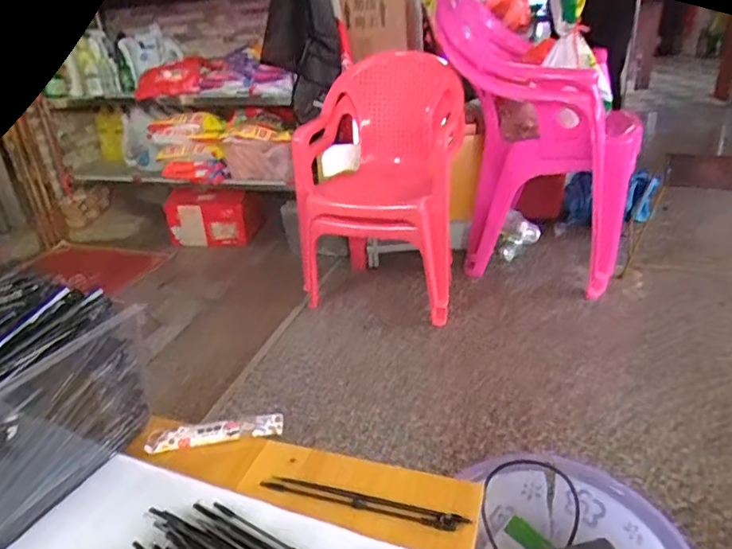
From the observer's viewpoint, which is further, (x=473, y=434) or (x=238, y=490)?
(x=473, y=434)

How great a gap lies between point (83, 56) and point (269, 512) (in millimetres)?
2525

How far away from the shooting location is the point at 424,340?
158.3 centimetres

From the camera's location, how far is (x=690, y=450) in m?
1.133

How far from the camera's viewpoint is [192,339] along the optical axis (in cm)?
167.8

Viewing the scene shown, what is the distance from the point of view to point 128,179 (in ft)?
8.161

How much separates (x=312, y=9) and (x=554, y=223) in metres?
1.286

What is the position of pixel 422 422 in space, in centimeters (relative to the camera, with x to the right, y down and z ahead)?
(13.4, 35.0, 128.2)

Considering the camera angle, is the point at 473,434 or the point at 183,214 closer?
the point at 473,434

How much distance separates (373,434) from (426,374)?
0.861 feet

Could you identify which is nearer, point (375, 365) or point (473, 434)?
point (473, 434)

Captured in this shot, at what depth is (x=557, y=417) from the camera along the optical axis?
126.7 centimetres

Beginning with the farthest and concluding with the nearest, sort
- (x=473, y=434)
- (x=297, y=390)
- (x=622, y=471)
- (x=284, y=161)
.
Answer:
(x=284, y=161)
(x=297, y=390)
(x=473, y=434)
(x=622, y=471)

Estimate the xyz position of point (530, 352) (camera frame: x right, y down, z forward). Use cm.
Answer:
(45.0, 21.2, 148.8)

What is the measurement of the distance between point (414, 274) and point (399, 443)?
0.988m

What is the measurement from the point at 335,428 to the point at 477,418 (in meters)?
0.337

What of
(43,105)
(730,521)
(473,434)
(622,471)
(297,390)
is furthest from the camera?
(43,105)

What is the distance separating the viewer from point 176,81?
7.105 feet

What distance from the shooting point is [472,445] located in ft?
3.986

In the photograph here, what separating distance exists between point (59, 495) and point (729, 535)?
1.062m

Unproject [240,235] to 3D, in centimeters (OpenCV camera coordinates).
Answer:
(-54.9, -17.3, 238.1)

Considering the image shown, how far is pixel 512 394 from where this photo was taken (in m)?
1.342

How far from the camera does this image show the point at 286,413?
4.452ft
